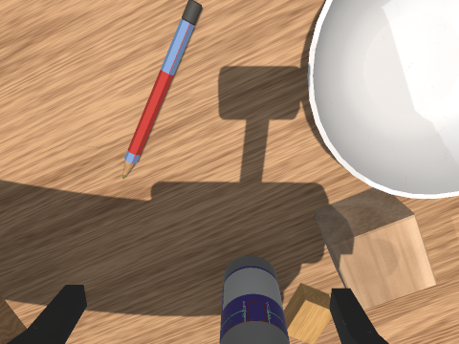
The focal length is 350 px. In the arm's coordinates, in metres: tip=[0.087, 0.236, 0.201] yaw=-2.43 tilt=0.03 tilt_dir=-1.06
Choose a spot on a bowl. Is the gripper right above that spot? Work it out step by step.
Bowl: at (427, 91)
Where the gripper would land: (222, 170)
Offset right in the image ~ 0.141 m
Offset up in the image ~ 0.059 m
Image right, in the arm's axes = (cos(yaw), sin(yaw)) = (cos(-2.43), sin(-2.43)) = (-0.757, -0.653)
Image up, in the arm's axes = (-sin(yaw), cos(yaw)) = (0.653, -0.757)
Move = offset right * image right + offset up * image up = 0.141 * (-0.757, -0.653) + 0.059 * (0.653, -0.757) = (-0.068, -0.137) m
Target = tip + move = (0.087, 0.236) + (-0.068, -0.137) = (0.019, 0.099) m
Length of the move = sqrt((-0.068)**2 + (-0.137)**2) = 0.153 m
Lined up (within 0.02 m)? 0.153 >= 0.02, so no
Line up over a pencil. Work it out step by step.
Pencil: at (162, 83)
Where the gripper would land: (222, 170)
Offset right in the image ~ -0.041 m
Offset up in the image ~ 0.064 m
Image right, in the arm's axes = (cos(yaw), sin(yaw)) = (cos(-2.43), sin(-2.43)) = (-0.757, -0.653)
Image up, in the arm's axes = (-sin(yaw), cos(yaw)) = (0.653, -0.757)
Move = offset right * image right + offset up * image up = -0.041 * (-0.757, -0.653) + 0.064 * (0.653, -0.757) = (0.073, -0.022) m
Target = tip + move = (0.087, 0.236) + (0.073, -0.022) = (0.160, 0.214) m
Length of the move = sqrt(0.073**2 + (-0.022)**2) = 0.076 m
Already lined up (within 0.02 m)? 0.076 >= 0.02, so no
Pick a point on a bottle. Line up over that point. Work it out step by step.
Bottle: at (251, 304)
Where the gripper would land: (222, 170)
Offset right in the image ~ 0.021 m
Offset up in the image ~ -0.072 m
Image right, in the arm's axes = (cos(yaw), sin(yaw)) = (cos(-2.43), sin(-2.43)) = (-0.757, -0.653)
Image up, in the arm's axes = (-sin(yaw), cos(yaw)) = (0.653, -0.757)
Move = offset right * image right + offset up * image up = 0.021 * (-0.757, -0.653) + (-0.072) * (0.653, -0.757) = (-0.063, 0.041) m
Target = tip + move = (0.087, 0.236) + (-0.063, 0.041) = (0.024, 0.277) m
Length of the move = sqrt((-0.063)**2 + 0.041**2) = 0.075 m
Already lined up (within 0.02 m)? 0.075 >= 0.02, so no
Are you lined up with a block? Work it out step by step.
Block: at (376, 247)
Where the gripper would land: (222, 170)
Offset right in the image ~ 0.098 m
Offset up in the image ~ -0.032 m
Image right, in the arm's axes = (cos(yaw), sin(yaw)) = (cos(-2.43), sin(-2.43)) = (-0.757, -0.653)
Image up, in the arm's axes = (-sin(yaw), cos(yaw)) = (0.653, -0.757)
Move = offset right * image right + offset up * image up = 0.098 * (-0.757, -0.653) + (-0.032) * (0.653, -0.757) = (-0.095, -0.040) m
Target = tip + move = (0.087, 0.236) + (-0.095, -0.040) = (-0.008, 0.196) m
Length of the move = sqrt((-0.095)**2 + (-0.040)**2) = 0.103 m
Lined up (within 0.02 m)? 0.103 >= 0.02, so no
